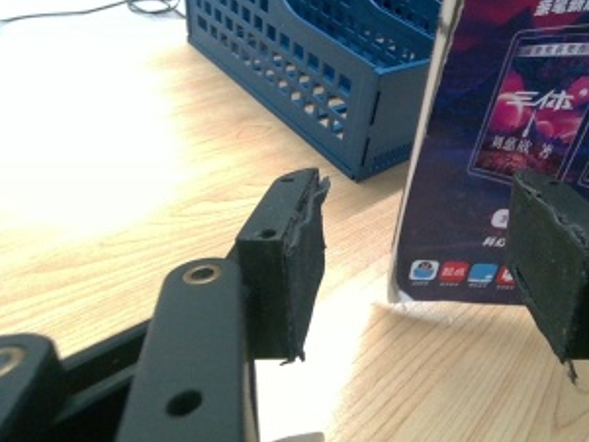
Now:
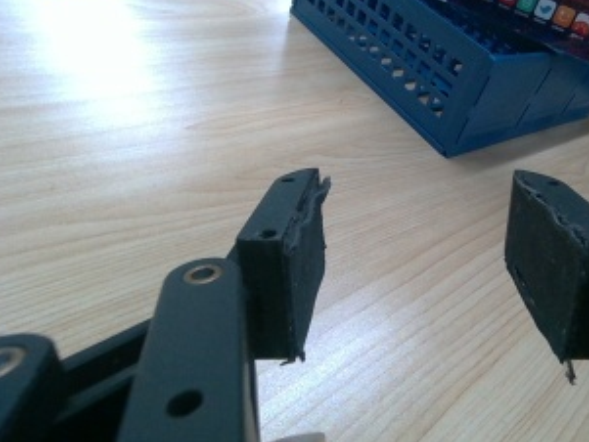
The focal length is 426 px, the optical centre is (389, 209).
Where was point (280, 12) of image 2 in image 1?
[178, 43]
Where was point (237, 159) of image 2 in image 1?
[104, 222]
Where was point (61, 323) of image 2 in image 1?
out of view
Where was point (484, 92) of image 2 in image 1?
[379, 109]
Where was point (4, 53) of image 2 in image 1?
out of view
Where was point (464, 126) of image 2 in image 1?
[367, 146]
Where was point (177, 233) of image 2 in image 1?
[13, 328]
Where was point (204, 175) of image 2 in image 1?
[60, 248]
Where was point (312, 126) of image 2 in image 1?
[200, 168]
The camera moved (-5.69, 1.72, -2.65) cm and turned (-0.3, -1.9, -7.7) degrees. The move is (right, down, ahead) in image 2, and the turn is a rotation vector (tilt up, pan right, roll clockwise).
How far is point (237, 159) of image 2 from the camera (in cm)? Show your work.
Match in image 1: (104, 222)
Lens distortion: small
Corrected for the turn = (104, 222) rotated by (0.3, 1.9, 7.7) degrees = (125, 183)
Disparity in x = 125 - 237 = -112 px
Pixels from centre = 125 - 389 = -264 px
Depth = (focal length · move right - pixels from centre · move ahead) / disparity = (426 · (-5.69) - (-264) · (-2.65)) / (-112) = (-2423.94 - 699.6) / (-112) = -3123.54 / (-112) = 27.9 cm
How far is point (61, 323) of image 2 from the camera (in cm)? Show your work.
Match in image 1: out of view, so can't triangulate
Depth by eye ≈ 17.6 cm
